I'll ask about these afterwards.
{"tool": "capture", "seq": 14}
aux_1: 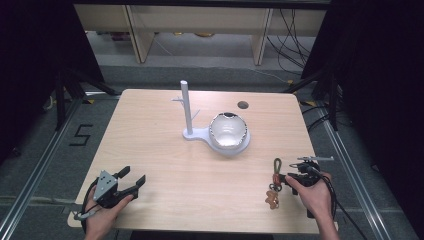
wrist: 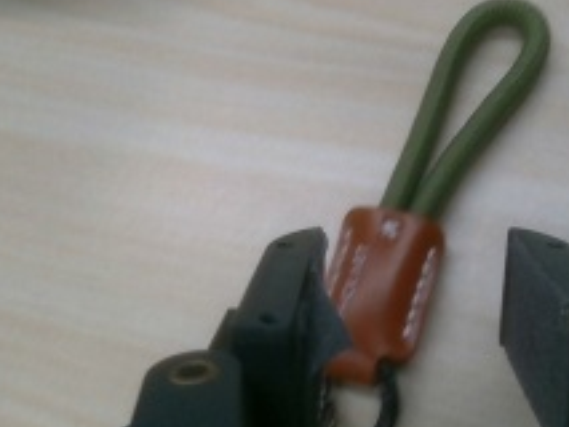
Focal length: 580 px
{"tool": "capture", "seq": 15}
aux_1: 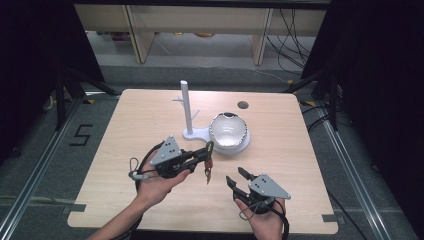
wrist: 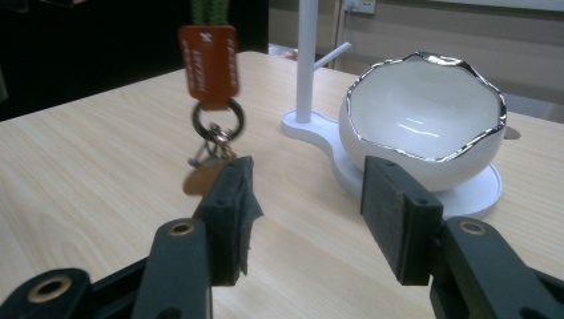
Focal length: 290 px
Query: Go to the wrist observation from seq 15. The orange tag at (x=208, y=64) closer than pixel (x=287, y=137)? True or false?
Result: True.
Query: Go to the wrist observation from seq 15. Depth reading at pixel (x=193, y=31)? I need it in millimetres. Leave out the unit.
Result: 124
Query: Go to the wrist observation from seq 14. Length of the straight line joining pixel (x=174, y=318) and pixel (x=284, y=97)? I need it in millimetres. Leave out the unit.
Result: 70
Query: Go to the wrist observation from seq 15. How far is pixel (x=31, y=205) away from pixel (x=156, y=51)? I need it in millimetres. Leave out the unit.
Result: 665
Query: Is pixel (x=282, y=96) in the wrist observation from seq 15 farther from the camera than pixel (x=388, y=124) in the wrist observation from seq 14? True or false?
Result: True.
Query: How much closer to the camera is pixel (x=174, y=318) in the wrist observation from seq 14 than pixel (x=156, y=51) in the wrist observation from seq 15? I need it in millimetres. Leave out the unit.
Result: 655
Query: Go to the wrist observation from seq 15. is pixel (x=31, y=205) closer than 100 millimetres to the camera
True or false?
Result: False.
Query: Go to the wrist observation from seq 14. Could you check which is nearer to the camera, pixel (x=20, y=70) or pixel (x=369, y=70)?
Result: pixel (x=369, y=70)
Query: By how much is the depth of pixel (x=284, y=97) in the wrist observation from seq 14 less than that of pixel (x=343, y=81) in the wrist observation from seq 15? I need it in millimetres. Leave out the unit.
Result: 370
